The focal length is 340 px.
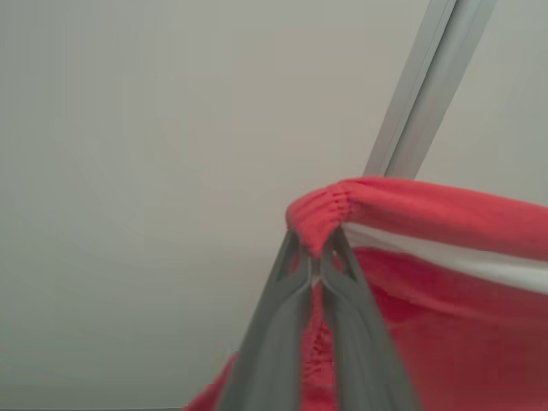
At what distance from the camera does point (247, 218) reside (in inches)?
15.22

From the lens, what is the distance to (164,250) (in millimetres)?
391

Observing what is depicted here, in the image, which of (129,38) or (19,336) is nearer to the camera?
(129,38)

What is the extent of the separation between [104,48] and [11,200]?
16.7cm

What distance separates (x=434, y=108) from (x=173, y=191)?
0.291m

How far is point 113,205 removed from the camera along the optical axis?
35.6cm

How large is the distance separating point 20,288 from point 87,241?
9.0 cm

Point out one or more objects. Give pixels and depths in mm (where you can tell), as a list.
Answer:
- pale metal bar (432,72): 341 mm
- plain pale wall (86,149): 325 mm
- garment (500,328)
- white band (535,279)

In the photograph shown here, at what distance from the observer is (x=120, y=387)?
1.582 feet

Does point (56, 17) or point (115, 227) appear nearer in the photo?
point (56, 17)

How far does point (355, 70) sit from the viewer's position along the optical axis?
12.71 inches

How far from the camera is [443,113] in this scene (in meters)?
0.361

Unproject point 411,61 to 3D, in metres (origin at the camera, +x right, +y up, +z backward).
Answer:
(0.138, 0.146, -0.327)

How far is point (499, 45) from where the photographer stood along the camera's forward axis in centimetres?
33.0

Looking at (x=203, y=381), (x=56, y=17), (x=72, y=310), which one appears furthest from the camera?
(x=203, y=381)

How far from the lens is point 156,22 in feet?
0.923

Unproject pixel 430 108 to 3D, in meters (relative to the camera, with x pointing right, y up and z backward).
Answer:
(0.171, 0.107, -0.358)

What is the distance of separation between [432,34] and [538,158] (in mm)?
237
